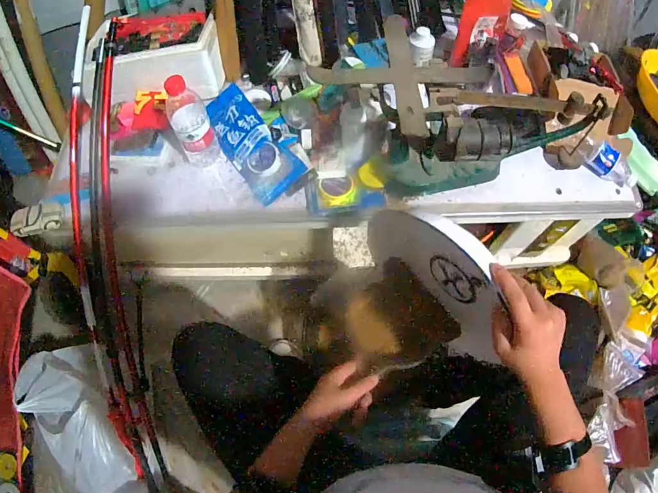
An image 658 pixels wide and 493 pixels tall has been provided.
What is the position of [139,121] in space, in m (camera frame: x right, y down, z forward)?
(-0.382, -0.243, 0.685)

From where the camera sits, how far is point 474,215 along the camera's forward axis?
665mm

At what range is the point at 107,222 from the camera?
64.8 cm

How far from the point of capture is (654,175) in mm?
700

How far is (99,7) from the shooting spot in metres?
0.720

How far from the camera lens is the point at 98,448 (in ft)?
2.141

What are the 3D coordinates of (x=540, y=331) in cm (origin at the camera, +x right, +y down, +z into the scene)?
(21.0, 8.8, 34.5)

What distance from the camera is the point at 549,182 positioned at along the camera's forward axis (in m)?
0.656

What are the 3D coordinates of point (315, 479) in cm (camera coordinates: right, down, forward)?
(-2.1, 28.4, 41.4)

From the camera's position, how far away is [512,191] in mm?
654

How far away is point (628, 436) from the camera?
0.700 meters

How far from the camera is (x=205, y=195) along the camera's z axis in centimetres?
68.1
